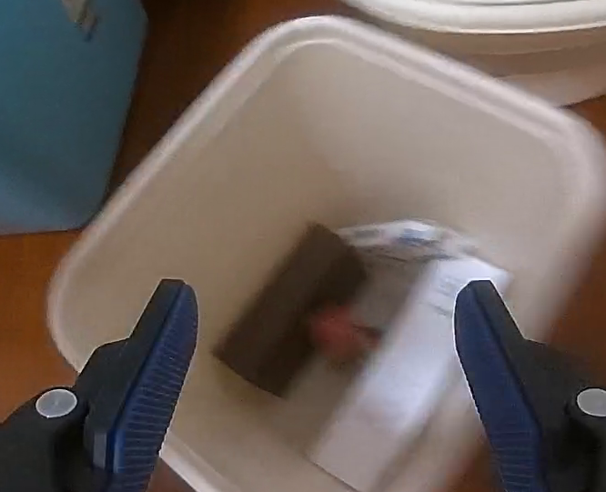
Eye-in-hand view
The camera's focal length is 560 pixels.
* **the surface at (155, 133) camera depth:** 628 mm.
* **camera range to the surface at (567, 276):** 217 mm.
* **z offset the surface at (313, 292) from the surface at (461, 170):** 125 mm.
